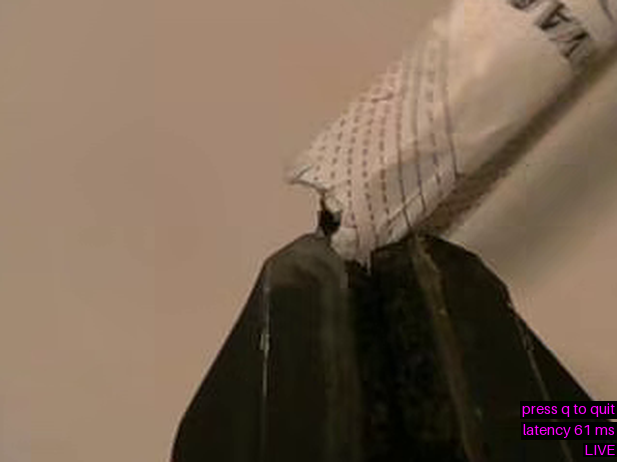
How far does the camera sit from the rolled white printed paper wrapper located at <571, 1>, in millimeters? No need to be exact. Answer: 89
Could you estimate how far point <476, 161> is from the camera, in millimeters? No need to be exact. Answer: 91
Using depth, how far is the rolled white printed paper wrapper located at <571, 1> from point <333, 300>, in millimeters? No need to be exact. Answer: 45
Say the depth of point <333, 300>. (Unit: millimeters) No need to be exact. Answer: 75
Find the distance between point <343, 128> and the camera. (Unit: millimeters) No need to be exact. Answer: 93
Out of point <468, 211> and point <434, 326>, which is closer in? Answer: point <434, 326>
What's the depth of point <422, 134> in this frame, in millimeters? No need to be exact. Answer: 90
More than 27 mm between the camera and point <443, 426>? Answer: Yes
